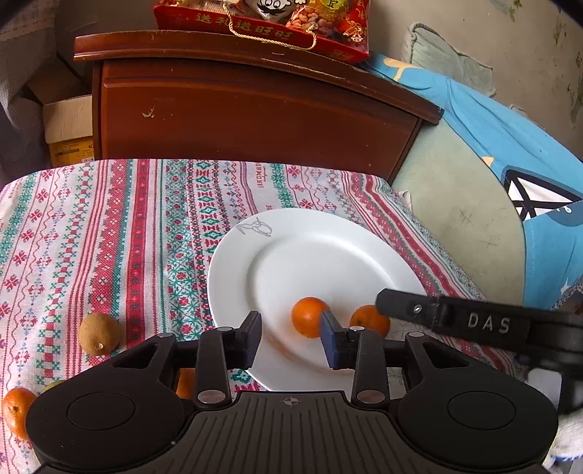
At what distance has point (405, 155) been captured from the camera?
0.410 m

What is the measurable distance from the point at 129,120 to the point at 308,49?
0.303 metres

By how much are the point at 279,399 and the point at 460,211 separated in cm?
37.8

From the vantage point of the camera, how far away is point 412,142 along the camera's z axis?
406 mm

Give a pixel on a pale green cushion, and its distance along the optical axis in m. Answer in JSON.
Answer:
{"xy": [451, 218], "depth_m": 0.348}

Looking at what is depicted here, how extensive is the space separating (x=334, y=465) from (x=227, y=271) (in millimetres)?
180

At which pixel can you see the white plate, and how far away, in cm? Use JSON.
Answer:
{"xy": [328, 252], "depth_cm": 26.8}

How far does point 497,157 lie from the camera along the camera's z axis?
264mm

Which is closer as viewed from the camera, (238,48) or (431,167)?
(238,48)

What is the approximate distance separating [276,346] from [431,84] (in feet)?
1.499

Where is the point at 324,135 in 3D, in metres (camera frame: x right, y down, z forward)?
(0.043, -0.156, 0.340)

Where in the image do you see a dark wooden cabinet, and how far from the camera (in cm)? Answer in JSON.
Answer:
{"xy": [247, 109], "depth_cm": 28.5}

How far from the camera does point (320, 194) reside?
0.344 meters

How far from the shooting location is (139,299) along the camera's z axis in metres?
0.175

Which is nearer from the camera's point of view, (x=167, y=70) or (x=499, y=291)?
(x=167, y=70)

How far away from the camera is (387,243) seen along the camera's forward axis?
31.9 centimetres

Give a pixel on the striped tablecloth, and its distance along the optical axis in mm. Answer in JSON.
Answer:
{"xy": [109, 226], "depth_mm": 213}

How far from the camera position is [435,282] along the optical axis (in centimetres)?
28.8

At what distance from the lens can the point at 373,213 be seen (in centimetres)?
35.4

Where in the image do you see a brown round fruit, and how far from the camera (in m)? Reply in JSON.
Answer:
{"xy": [99, 333], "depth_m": 0.130}

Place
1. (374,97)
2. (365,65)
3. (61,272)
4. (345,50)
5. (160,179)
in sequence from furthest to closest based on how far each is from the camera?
1. (365,65)
2. (345,50)
3. (374,97)
4. (160,179)
5. (61,272)

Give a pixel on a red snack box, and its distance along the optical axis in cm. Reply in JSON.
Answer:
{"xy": [262, 22], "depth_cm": 34.1}

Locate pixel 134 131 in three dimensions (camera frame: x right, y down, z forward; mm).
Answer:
(-184, -140, 255)
